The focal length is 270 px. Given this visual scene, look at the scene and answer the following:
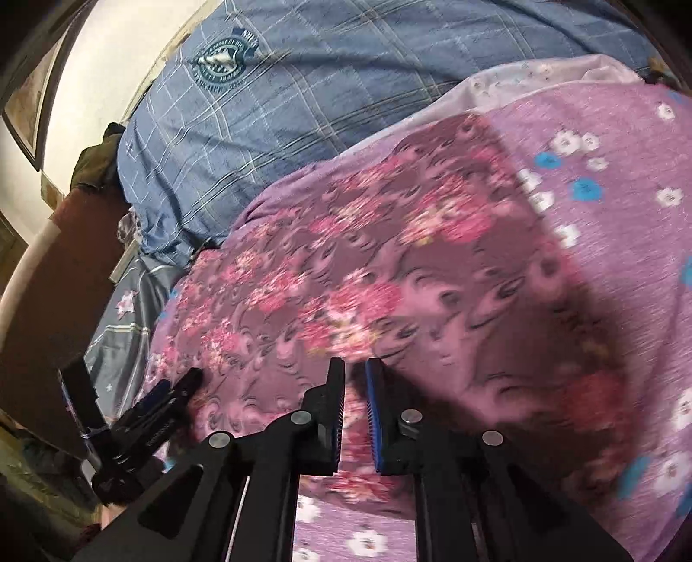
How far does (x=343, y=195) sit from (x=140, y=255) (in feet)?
1.984

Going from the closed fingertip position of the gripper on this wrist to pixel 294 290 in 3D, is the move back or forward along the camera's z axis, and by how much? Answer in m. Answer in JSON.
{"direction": "forward", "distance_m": 0.068}

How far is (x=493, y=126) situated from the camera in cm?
17.9

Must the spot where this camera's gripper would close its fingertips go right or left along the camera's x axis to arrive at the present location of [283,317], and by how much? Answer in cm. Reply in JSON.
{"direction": "left", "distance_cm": 4.9}

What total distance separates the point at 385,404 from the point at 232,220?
1.568 ft

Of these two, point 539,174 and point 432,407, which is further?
point 539,174

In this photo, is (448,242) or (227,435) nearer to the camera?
(227,435)

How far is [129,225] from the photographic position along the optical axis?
0.596 meters

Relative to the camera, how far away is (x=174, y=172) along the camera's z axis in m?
0.427

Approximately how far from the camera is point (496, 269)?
10.5 cm

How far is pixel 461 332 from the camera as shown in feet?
0.346

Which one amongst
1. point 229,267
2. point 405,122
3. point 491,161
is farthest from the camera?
point 229,267

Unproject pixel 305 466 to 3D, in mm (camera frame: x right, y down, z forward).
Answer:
(-13, 51, 66)

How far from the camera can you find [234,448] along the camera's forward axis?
65 millimetres

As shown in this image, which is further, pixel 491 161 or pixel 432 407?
pixel 491 161

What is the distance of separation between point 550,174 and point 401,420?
0.617ft

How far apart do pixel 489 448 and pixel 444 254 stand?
0.092 m

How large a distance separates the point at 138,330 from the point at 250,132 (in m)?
0.432

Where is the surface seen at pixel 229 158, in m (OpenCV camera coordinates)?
(-0.209, -0.235, 0.382)

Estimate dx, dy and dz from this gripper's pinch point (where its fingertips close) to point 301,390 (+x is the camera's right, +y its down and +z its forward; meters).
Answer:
(-0.029, 0.018, 0.016)

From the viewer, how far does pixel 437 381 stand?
0.342ft

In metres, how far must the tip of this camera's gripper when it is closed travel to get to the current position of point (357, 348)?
0.011

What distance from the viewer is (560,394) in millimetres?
68

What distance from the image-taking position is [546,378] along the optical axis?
7.4cm

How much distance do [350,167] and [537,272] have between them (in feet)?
0.821

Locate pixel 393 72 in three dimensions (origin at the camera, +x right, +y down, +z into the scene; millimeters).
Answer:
(55, -282, 247)

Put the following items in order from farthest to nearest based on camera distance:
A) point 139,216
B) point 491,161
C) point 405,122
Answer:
point 139,216 > point 405,122 > point 491,161
